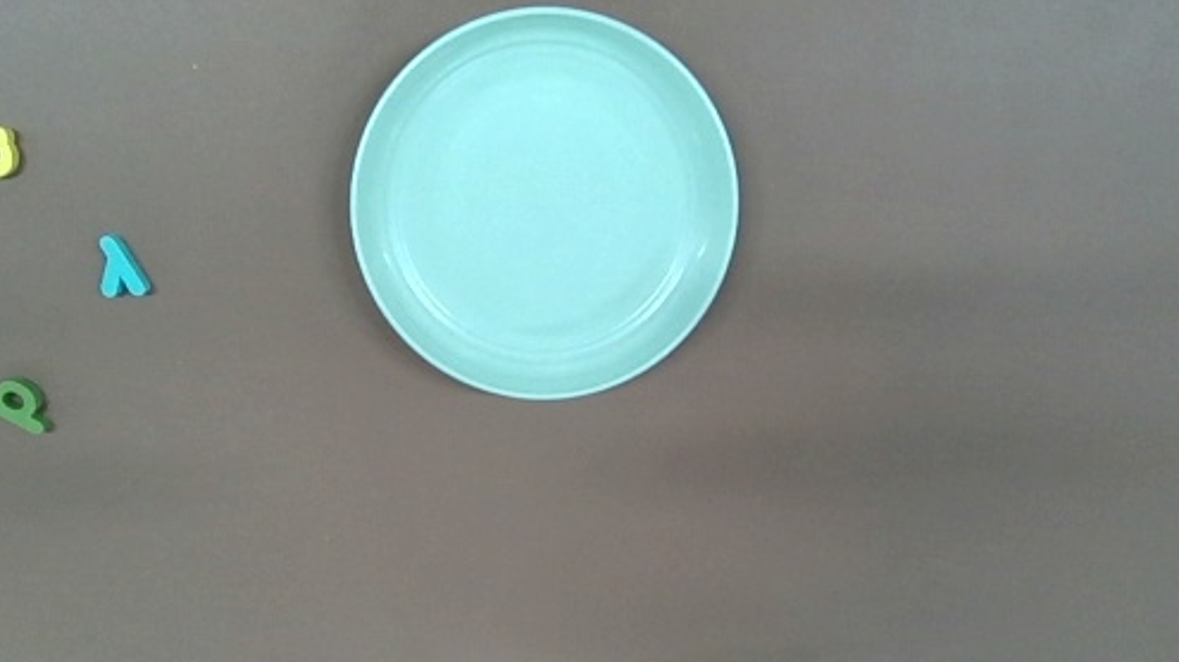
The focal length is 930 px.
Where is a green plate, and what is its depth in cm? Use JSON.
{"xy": [549, 203], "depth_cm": 49.0}
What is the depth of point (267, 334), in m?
0.513
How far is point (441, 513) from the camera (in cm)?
55.5
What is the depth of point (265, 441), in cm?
53.5
